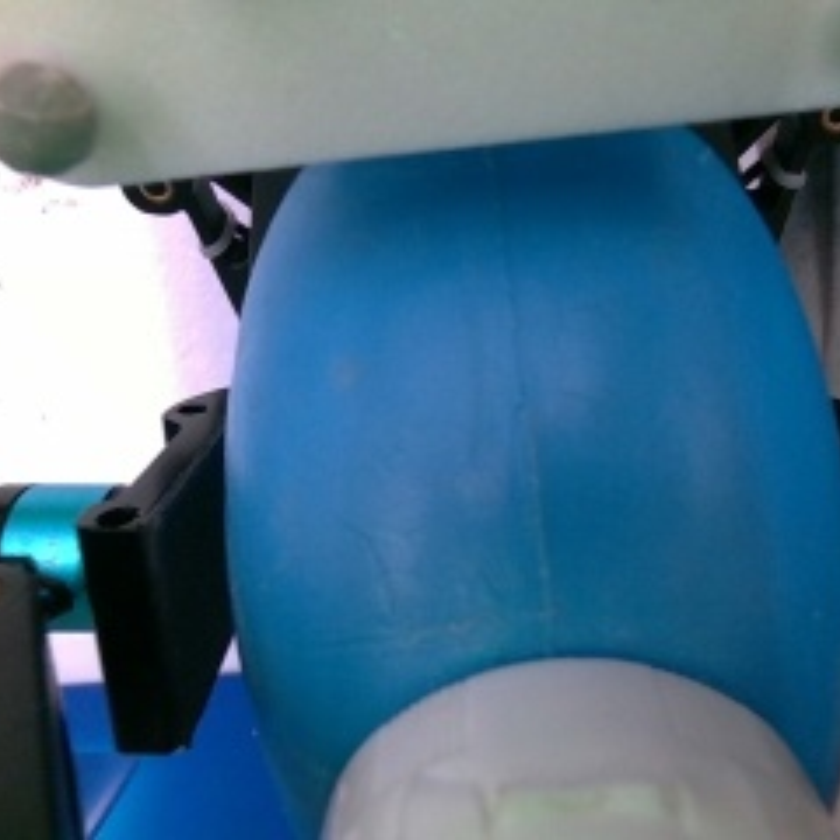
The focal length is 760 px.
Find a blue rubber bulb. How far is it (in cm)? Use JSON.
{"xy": [537, 474], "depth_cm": 6.8}
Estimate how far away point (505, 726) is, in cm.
5.9
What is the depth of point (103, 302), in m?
0.270
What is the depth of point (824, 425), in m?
0.075
